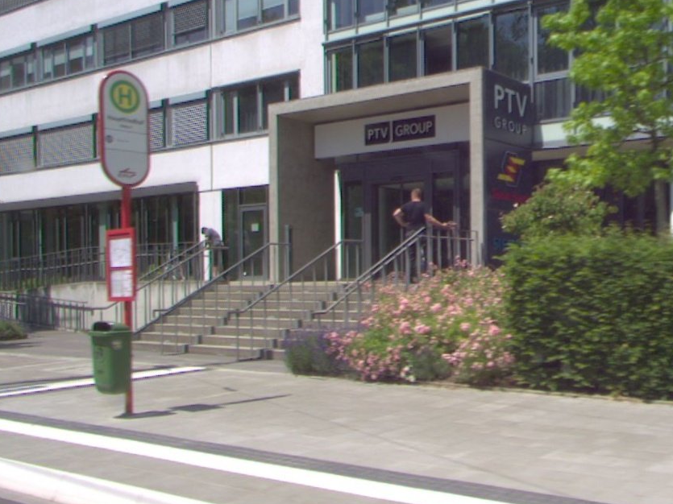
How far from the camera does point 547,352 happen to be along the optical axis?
9177 millimetres

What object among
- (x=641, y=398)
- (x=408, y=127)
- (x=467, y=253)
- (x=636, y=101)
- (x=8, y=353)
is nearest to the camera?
(x=641, y=398)

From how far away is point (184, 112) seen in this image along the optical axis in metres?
27.9

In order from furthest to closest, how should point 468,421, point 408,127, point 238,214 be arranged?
point 238,214 → point 408,127 → point 468,421

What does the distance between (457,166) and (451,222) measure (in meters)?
3.07

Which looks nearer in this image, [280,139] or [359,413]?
[359,413]

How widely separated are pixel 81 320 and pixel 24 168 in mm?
13383

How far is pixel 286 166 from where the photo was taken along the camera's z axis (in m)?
20.6

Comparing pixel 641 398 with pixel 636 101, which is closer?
pixel 641 398

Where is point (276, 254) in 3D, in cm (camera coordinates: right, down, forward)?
(-142, 8, 2056)

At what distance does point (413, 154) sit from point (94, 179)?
15141 millimetres

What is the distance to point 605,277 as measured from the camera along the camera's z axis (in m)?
8.59

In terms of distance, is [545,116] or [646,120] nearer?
[646,120]

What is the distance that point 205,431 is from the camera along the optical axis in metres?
7.92

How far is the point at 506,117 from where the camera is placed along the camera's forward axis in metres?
16.5

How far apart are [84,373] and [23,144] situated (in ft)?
78.2

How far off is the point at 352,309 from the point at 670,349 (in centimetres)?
793

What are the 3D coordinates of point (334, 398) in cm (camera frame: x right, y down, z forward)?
(0, 167, 955)

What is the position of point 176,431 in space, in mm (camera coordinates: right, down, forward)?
(-1466, 1641, 7954)

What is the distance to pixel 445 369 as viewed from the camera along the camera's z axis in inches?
409

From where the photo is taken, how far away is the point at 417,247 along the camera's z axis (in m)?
15.3

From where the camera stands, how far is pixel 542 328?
9.24 m

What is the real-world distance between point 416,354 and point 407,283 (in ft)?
17.4
